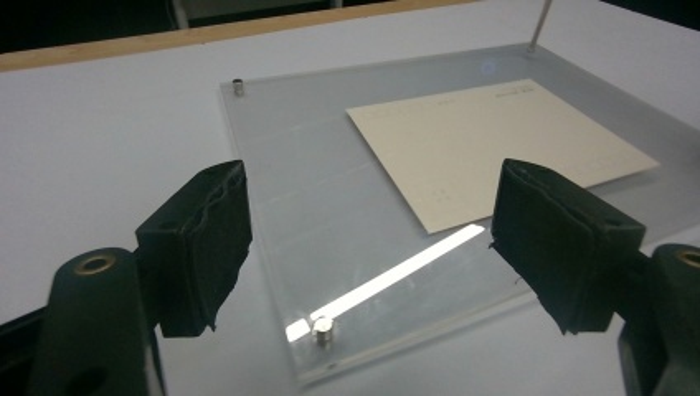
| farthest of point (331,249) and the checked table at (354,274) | Not in frame |
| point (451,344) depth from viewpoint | 15.6 cm |
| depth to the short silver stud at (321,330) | 15.6 cm |
